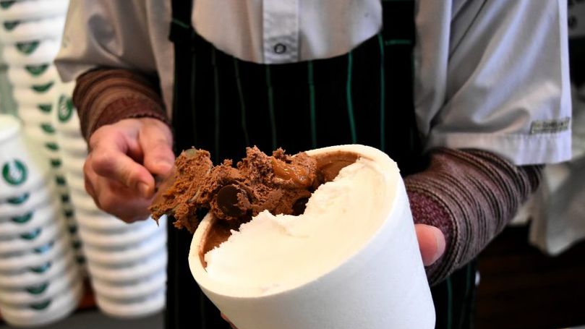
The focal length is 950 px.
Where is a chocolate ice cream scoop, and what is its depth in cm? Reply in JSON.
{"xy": [235, 187], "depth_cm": 69.5}
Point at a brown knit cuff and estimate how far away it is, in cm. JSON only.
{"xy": [467, 202], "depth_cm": 76.5}
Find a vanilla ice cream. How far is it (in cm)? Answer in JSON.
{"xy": [309, 231], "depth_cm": 66.1}
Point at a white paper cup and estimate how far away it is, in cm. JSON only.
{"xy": [20, 240], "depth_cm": 127.1}
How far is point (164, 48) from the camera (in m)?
0.885
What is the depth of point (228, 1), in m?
0.815
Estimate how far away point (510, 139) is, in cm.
79.4
